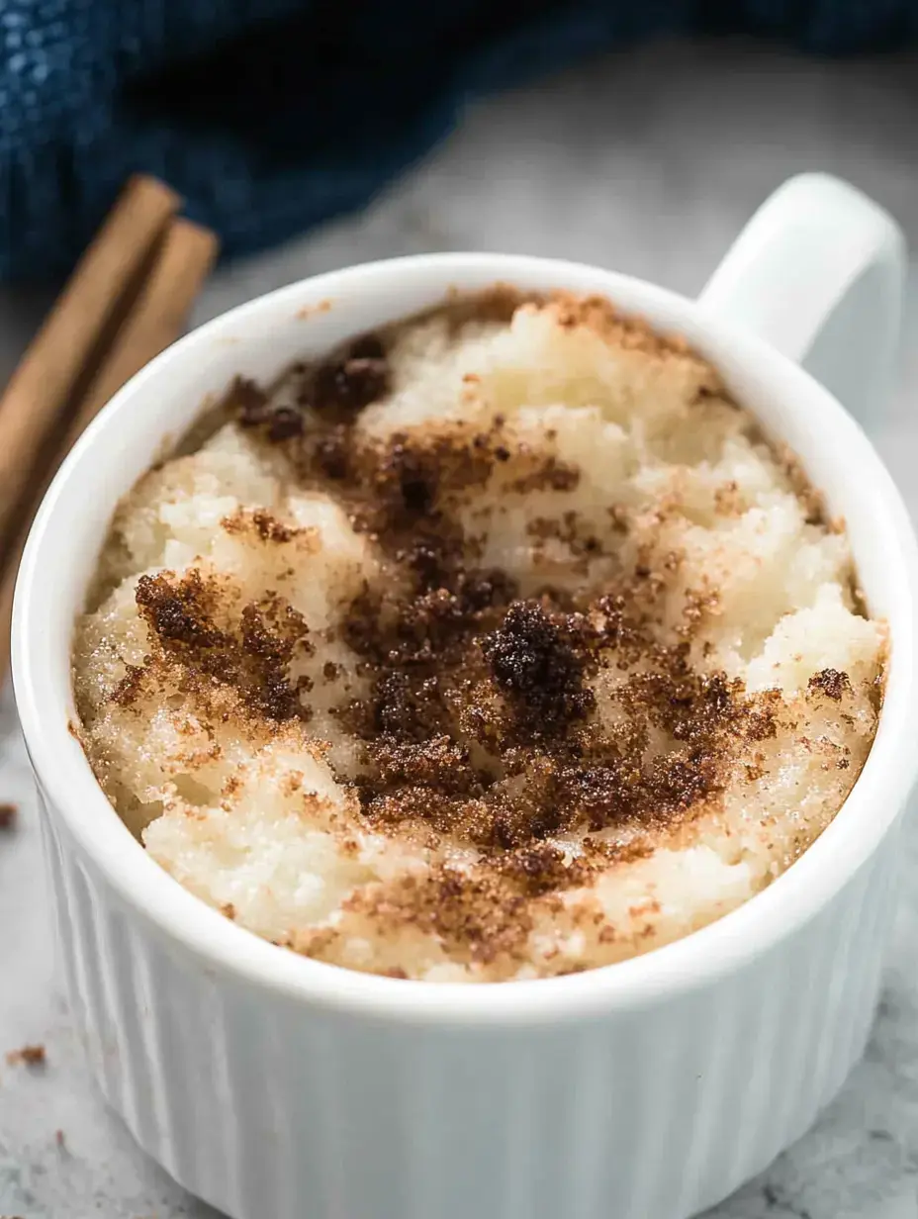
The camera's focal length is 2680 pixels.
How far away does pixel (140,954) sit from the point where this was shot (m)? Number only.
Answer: 0.254
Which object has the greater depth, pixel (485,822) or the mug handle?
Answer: mug handle
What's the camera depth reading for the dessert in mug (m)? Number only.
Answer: 0.282
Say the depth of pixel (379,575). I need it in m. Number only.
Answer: 0.291
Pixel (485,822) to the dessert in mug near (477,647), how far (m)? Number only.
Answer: 0.025
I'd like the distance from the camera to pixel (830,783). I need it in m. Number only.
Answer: 0.263
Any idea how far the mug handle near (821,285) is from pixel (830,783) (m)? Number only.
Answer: 0.072
